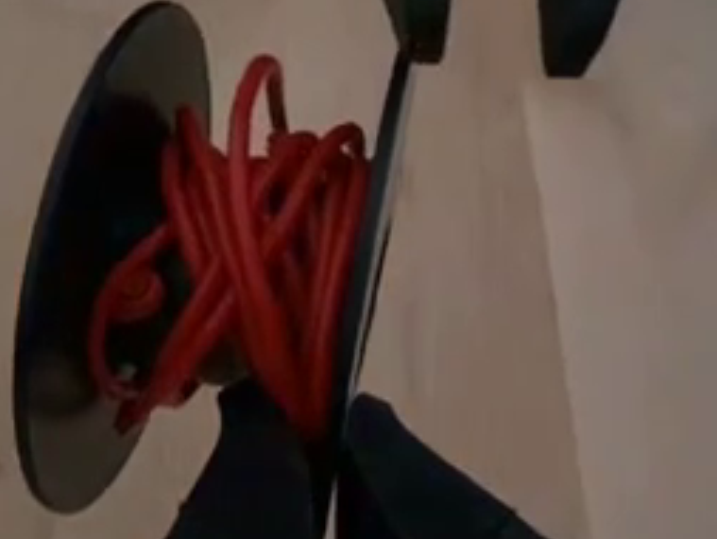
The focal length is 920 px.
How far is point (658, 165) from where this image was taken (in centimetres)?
32.6

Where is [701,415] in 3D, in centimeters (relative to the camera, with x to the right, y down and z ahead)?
(9.4, 4.1, 26.6)

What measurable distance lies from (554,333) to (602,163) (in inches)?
3.08

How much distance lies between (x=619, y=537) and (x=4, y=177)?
181 mm

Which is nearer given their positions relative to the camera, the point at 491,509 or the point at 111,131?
the point at 491,509

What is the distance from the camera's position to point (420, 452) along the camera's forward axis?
8.9 cm

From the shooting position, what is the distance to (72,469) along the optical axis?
0.350 ft

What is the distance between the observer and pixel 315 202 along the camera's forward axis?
4.20 inches

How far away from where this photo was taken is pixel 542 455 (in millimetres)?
240

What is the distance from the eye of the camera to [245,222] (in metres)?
0.10

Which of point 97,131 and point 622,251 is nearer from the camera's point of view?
point 97,131

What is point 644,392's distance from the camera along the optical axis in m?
0.26

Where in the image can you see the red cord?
[247, 251]

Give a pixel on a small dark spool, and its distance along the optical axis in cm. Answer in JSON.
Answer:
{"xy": [185, 262], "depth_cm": 10.9}

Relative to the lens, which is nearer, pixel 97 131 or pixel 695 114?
pixel 97 131

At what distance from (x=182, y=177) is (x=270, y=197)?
0.043ft

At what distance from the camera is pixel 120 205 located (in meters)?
0.11

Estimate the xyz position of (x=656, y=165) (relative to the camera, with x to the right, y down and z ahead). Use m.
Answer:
(0.100, -0.035, 0.325)

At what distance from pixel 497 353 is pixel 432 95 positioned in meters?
0.10
